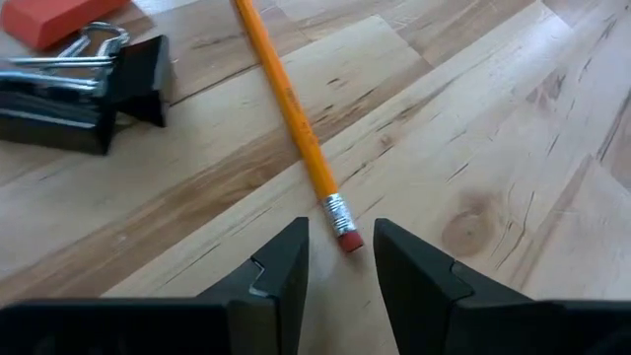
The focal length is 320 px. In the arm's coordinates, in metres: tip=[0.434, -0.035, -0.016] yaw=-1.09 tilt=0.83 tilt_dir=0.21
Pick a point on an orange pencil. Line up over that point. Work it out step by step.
Orange pencil: at (325, 186)
Spot straight below the gripper: (347, 236)
Offset right in the image ≈ -0.008 m
Offset up in the image ≈ 0.017 m
Image right, in the arm's axes = (cos(yaw), sin(yaw)) = (cos(-1.09), sin(-1.09)) = (0.462, -0.887)
Image up, in the arm's axes = (-sin(yaw), cos(yaw)) = (0.887, 0.462)
Move = offset right × image right + offset up × image up = -0.008 × (0.462, -0.887) + 0.017 × (0.887, 0.462) = (0.011, 0.015) m
Target = tip + move = (0.434, -0.035) + (0.011, 0.015) = (0.445, -0.020) m
Distance to move = √(0.011² + 0.015²) = 0.019 m
Lined up to begin with (within 0.02 m)? 0.019 < 0.02, so yes
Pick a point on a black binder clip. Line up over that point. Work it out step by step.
Black binder clip: at (57, 108)
Spot straight below the gripper: (347, 236)
Offset right in the image ≈ -0.093 m
Offset up in the image ≈ 0.030 m
Image right, in the arm's axes = (cos(yaw), sin(yaw)) = (cos(-1.09), sin(-1.09)) = (0.462, -0.887)
Image up, in the arm's axes = (-sin(yaw), cos(yaw)) = (0.887, 0.462)
Move = offset right × image right + offset up × image up = -0.093 × (0.462, -0.887) + 0.030 × (0.887, 0.462) = (-0.016, 0.096) m
Target = tip + move = (0.434, -0.035) + (-0.016, 0.096) = (0.418, 0.061) m
Distance to move = √((-0.016)² + 0.096²) = 0.097 m
Lined up to begin with (within 0.02 m)? 0.097 ≥ 0.02, so no
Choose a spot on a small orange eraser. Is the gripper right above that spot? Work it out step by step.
Small orange eraser: at (40, 21)
Spot straight below the gripper: (347, 236)
Offset right in the image ≈ -0.106 m
Offset up in the image ≈ 0.062 m
Image right, in the arm's axes = (cos(yaw), sin(yaw)) = (cos(-1.09), sin(-1.09)) = (0.462, -0.887)
Image up, in the arm's axes = (-sin(yaw), cos(yaw)) = (0.887, 0.462)
Move = offset right × image right + offset up × image up = -0.106 × (0.462, -0.887) + 0.062 × (0.887, 0.462) = (0.006, 0.123) m
Target = tip + move = (0.434, -0.035) + (0.006, 0.123) = (0.440, 0.088) m
Distance to move = √(0.006² + 0.123²) = 0.123 m
Lined up (within 0.02 m)? 0.123 ≥ 0.02, so no
